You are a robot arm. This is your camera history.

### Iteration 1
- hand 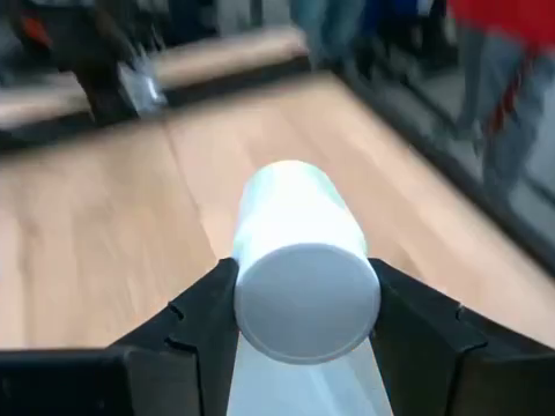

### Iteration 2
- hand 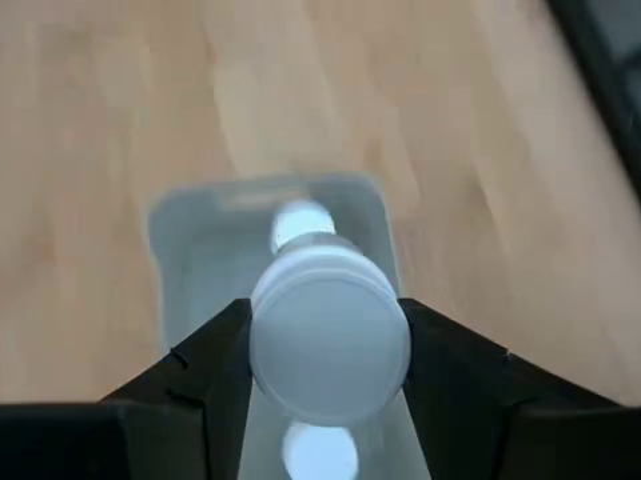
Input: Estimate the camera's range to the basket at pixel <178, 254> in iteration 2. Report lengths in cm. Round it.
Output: 30 cm
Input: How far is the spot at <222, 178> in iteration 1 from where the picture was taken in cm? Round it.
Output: 47 cm
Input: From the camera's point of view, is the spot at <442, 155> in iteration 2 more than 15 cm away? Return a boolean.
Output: true
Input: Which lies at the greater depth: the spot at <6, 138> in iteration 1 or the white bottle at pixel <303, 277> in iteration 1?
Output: the spot at <6, 138> in iteration 1
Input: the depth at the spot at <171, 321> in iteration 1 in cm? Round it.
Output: 7 cm
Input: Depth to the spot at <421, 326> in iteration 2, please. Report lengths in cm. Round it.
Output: 9 cm
